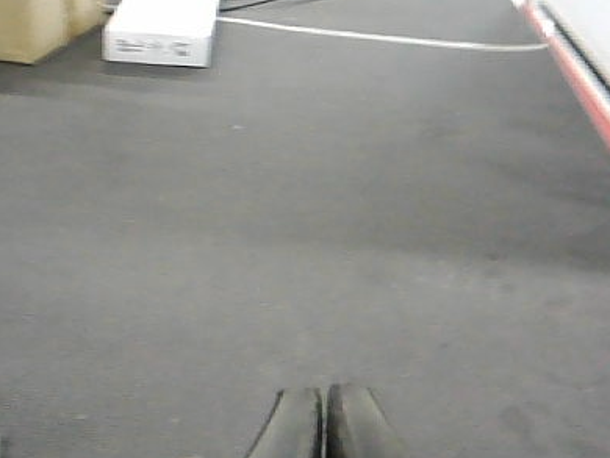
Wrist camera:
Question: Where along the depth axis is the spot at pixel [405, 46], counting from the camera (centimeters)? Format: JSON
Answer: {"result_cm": 128.6}

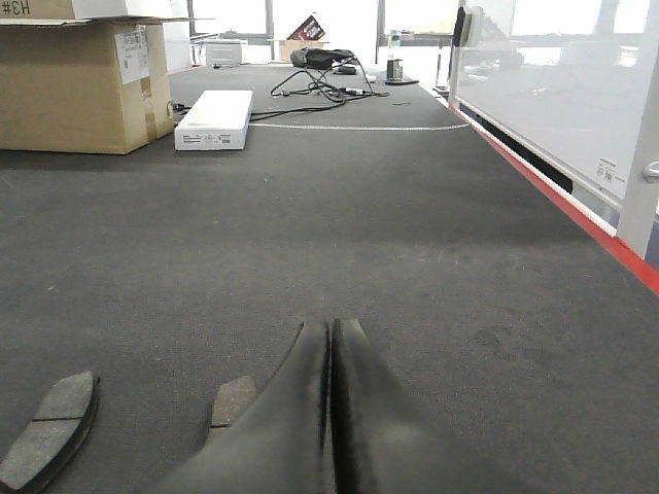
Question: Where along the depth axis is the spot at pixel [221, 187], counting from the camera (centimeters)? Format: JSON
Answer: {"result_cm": 83.2}

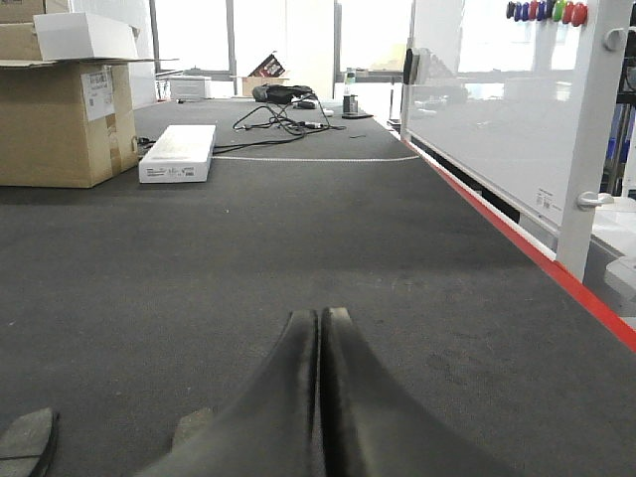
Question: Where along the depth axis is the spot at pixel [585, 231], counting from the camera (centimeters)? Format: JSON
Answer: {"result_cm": 64.9}

